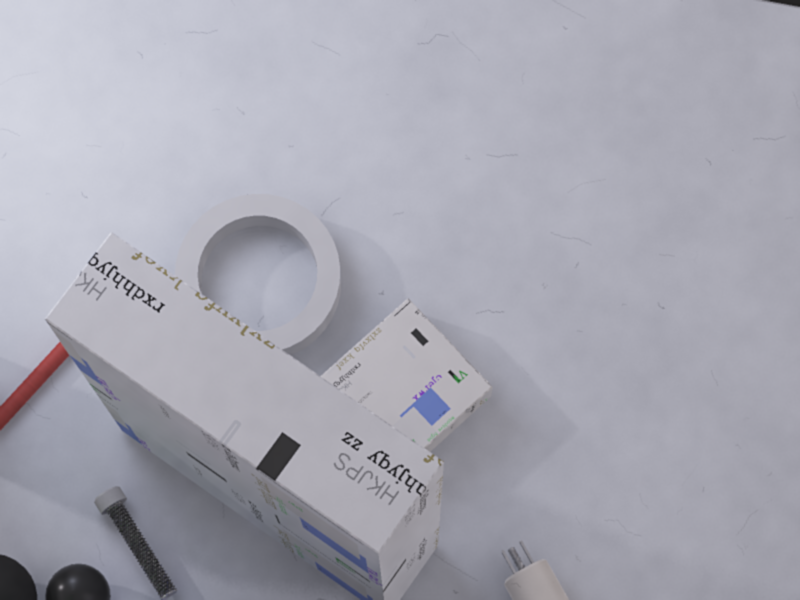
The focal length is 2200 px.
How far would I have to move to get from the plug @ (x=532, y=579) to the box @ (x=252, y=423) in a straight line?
0.31 m

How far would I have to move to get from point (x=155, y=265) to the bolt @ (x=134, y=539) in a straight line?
0.31 m

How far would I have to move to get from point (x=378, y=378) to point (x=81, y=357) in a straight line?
0.27 m

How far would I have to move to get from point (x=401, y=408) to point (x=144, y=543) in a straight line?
0.18 m

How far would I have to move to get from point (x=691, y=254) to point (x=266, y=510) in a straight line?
0.35 m

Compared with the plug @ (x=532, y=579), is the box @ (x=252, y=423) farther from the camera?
no

